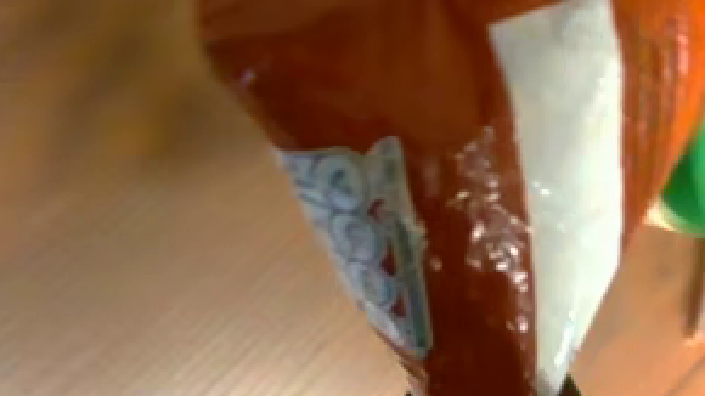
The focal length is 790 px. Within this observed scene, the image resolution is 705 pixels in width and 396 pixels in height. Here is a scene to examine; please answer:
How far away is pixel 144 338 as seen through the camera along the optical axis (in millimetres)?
257

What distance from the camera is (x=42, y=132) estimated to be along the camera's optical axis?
0.237m

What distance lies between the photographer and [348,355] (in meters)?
0.284

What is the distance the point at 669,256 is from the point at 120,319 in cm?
22.4

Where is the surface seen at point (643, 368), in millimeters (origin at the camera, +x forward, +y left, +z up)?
(340, -128, -75)

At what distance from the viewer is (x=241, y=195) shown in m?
0.261

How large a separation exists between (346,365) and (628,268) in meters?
0.130

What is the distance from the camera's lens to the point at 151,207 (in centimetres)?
25.1

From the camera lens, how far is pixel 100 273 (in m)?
0.249

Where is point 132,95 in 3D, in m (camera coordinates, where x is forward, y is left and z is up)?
(0.244, 0.064, 0.031)

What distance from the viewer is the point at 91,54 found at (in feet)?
0.779

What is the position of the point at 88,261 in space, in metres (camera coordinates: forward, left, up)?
(0.247, 0.075, -0.018)

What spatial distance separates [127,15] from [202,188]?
56 millimetres

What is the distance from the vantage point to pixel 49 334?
9.71 inches

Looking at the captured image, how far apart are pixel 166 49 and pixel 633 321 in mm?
221

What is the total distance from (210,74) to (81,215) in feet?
0.181

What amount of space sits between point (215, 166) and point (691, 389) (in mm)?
242

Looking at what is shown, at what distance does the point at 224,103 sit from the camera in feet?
0.832
